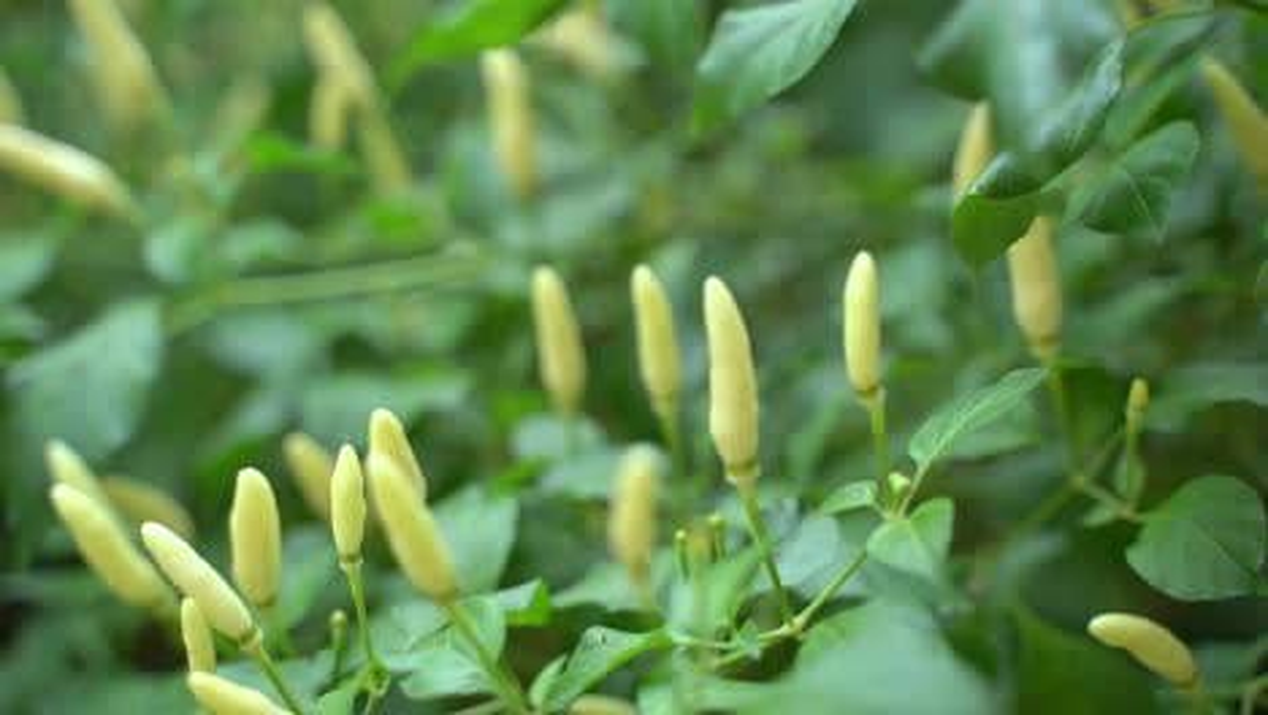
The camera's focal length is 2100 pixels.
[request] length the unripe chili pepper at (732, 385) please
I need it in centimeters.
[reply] 3.0 cm
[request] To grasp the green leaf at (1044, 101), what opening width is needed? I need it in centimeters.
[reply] 2.9 cm
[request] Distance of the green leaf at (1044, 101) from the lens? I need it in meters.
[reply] 0.329 m
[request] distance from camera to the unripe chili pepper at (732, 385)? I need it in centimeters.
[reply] 30.5 cm
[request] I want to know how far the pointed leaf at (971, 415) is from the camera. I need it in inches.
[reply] 11.9 in
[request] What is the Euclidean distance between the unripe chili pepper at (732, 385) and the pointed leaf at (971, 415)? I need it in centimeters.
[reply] 3.5 cm
